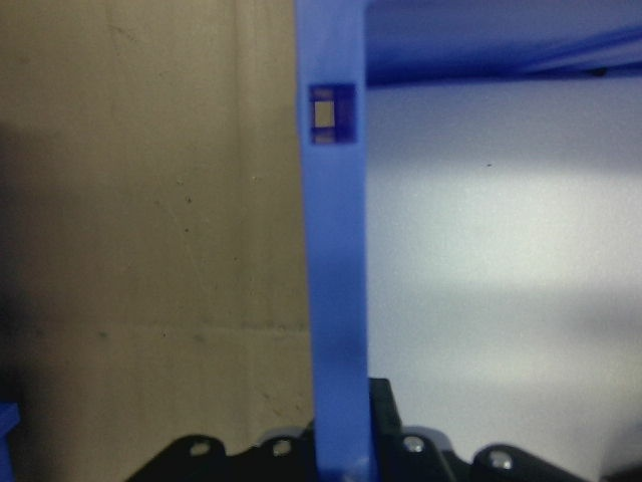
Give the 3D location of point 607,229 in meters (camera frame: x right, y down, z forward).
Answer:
(0.149, -0.006, 0.244)

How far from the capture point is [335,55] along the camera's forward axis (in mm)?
80

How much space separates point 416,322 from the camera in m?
0.25

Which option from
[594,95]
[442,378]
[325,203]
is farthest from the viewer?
[442,378]

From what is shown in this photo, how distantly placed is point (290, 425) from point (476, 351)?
0.12 metres

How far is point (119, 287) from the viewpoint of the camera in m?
0.27

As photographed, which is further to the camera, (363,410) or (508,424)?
(508,424)

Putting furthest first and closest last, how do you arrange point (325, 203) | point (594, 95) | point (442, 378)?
point (442, 378)
point (594, 95)
point (325, 203)

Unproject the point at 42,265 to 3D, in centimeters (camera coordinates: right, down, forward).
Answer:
(-16.5, 1.5, 27.1)

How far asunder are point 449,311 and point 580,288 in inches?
2.88

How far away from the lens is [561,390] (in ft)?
0.89

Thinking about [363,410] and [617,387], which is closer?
[363,410]

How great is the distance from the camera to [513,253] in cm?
24.7

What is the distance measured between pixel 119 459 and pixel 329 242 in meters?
0.29

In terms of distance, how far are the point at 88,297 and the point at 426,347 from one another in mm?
198

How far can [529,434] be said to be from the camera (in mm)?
278

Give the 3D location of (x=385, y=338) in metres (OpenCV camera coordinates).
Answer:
(0.033, 0.054, 0.256)

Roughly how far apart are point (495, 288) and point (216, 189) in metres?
0.16

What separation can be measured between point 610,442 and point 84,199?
1.113 feet

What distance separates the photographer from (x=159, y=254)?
0.27 meters

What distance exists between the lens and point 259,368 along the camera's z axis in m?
0.28

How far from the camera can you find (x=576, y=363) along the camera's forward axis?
10.48 inches

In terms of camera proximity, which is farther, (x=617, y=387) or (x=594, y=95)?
(x=617, y=387)
